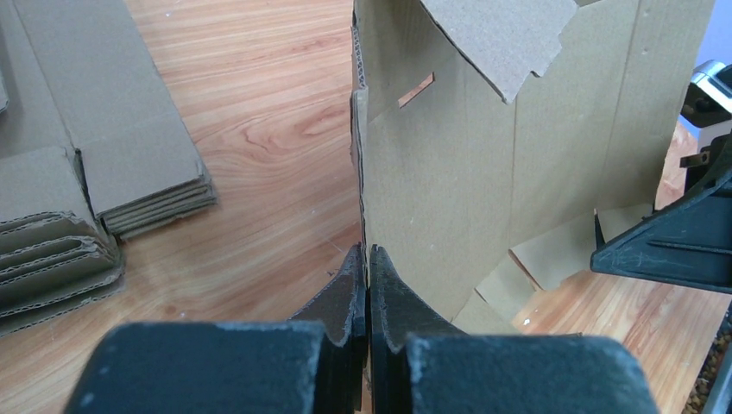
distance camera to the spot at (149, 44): 11.1 inches
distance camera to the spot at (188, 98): 10.7 inches
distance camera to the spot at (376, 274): 4.3 inches
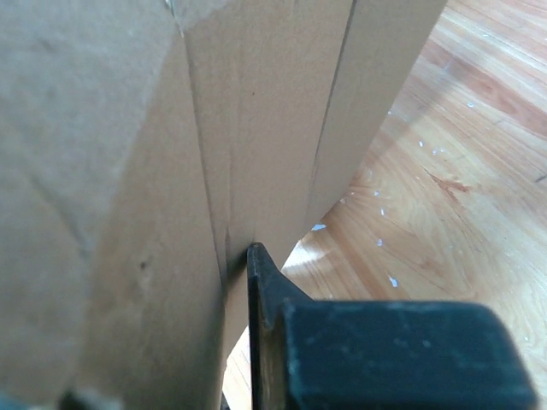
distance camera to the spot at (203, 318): 3.6 inches
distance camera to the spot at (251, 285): 3.8 inches
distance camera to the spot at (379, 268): 9.4 inches
